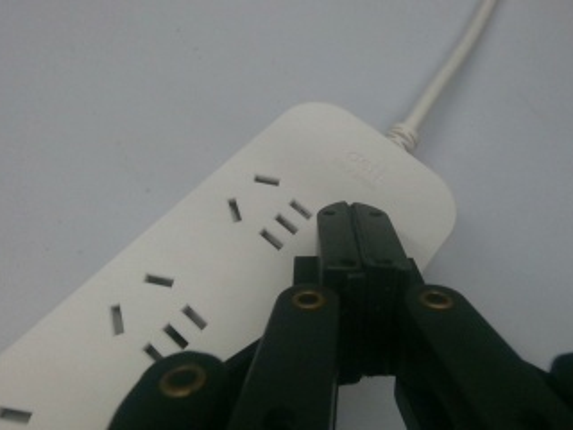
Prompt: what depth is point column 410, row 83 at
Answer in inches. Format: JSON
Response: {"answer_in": 6.9}

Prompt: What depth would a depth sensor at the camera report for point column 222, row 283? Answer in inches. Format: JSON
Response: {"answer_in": 4.0}

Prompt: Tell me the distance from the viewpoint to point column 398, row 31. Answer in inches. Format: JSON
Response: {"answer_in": 7.4}

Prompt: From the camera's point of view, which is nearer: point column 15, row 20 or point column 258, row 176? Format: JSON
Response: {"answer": "point column 258, row 176"}

